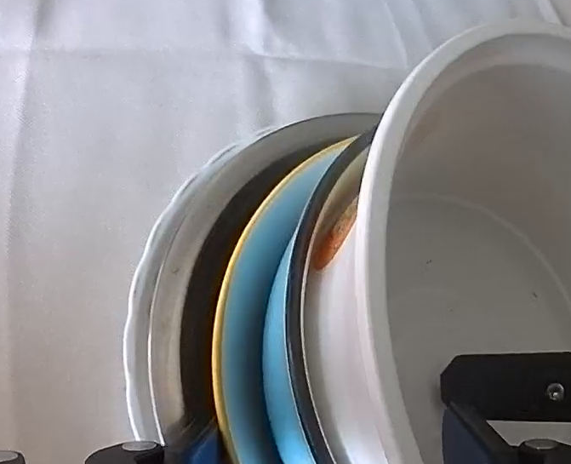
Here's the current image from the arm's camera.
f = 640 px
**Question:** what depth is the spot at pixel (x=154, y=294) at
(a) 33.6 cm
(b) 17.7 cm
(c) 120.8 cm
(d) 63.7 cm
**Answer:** (b)

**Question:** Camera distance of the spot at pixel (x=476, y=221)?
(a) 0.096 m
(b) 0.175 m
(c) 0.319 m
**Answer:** (b)

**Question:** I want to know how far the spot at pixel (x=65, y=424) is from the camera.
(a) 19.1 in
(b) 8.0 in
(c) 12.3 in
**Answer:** (b)

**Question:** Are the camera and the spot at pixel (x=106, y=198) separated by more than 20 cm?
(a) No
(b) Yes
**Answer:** (b)

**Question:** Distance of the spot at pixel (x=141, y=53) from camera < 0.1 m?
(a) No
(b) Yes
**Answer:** (a)

